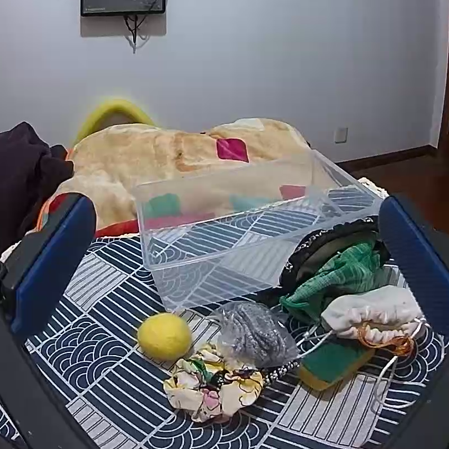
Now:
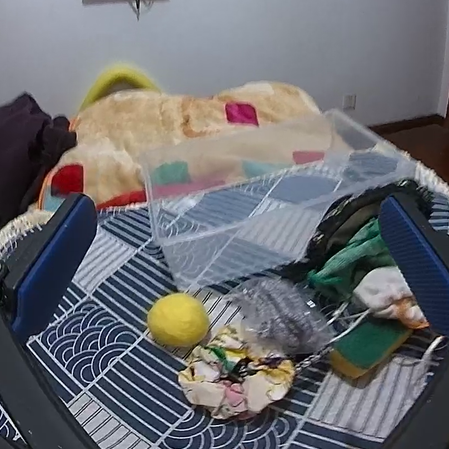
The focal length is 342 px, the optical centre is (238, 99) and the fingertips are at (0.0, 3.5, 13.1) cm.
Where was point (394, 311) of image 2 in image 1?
[354, 332]
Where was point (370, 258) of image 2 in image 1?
[337, 286]
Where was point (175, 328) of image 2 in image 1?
[162, 342]
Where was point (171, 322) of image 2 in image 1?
[158, 337]
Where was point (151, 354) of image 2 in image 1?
[140, 365]
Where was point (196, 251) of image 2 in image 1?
[183, 277]
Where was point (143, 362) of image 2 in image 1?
[132, 372]
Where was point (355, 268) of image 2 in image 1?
[325, 295]
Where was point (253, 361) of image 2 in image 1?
[229, 372]
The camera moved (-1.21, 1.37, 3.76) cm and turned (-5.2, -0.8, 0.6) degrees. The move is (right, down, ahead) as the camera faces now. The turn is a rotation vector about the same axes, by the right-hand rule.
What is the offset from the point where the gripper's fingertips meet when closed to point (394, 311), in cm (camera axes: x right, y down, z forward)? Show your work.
Match in image 1: (354, 332)
Lens distortion: too large to triangulate
Depth by eye ~ 18.2 cm
Right of the camera ~ 10.6 cm
Down from the camera ~ 14.4 cm
Offset = (right, down, depth) - fingertips = (10.6, 14.4, 18.2) - (0.0, 3.5, 13.1) = (10.6, 10.9, 5.1) cm
Between the fingers? no
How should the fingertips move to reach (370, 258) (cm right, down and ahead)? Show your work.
Match in image 1: (337, 286)
Lens distortion: too large to triangulate
Depth by eye ~ 24.2 cm
Right of the camera ~ 10.8 cm
Down from the camera ~ 12.9 cm
Offset = (right, down, depth) - fingertips = (10.8, 12.9, 24.2) - (0.0, 3.5, 13.1) = (10.8, 9.4, 11.1) cm
Between the fingers? no
